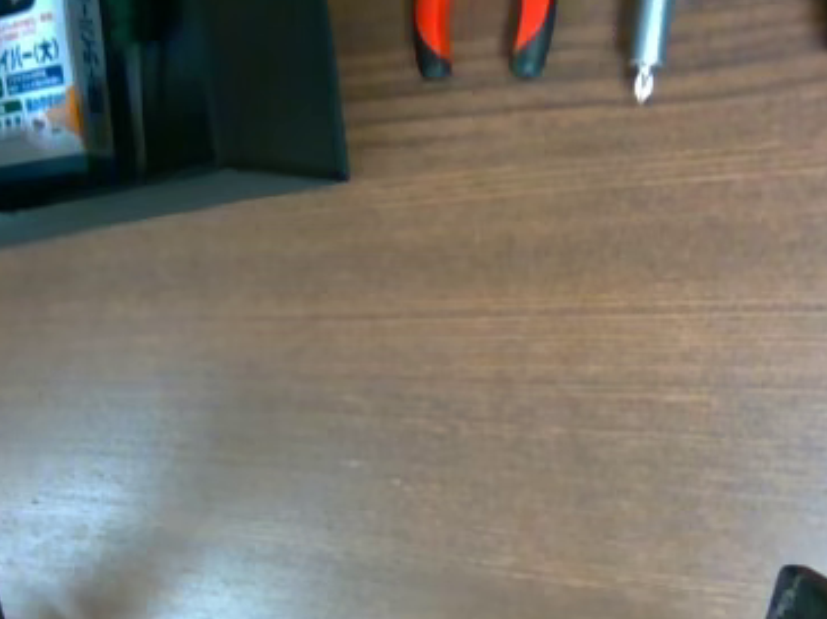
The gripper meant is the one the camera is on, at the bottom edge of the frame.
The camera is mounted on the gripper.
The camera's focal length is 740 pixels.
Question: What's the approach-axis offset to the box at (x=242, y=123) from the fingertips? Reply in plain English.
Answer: The along-axis distance from the fingertips to the box at (x=242, y=123) works out to 6.8 inches.

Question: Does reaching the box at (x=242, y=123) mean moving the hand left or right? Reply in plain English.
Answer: To center on the box at (x=242, y=123), the arm must translate left.

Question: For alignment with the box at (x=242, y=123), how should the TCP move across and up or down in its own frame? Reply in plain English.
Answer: The sideways and vertical offset from the gripper's axis to the box at (x=242, y=123) is 2.0 inches to the left and 1.4 inches up.

